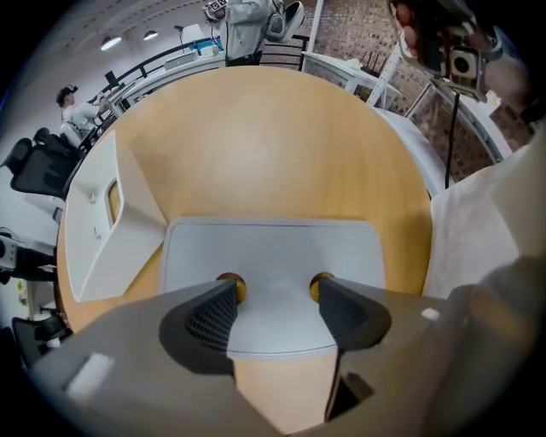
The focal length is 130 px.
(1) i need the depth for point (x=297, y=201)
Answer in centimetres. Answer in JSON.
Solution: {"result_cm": 12.1}
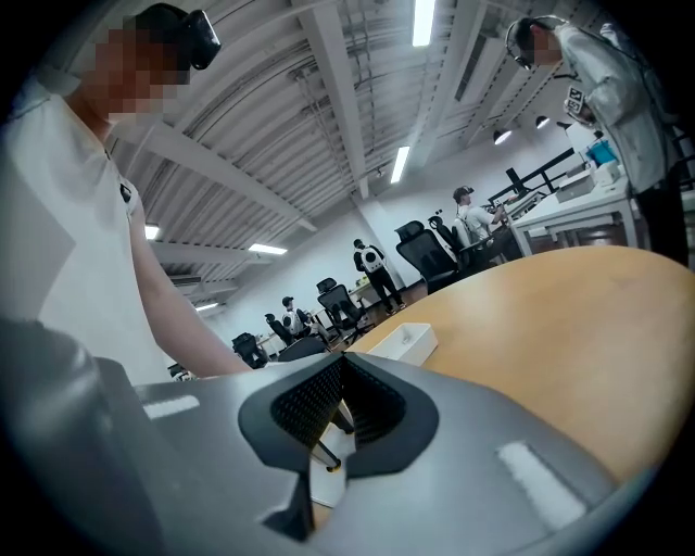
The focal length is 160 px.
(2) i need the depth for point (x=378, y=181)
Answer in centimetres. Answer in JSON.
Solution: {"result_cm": 443.4}
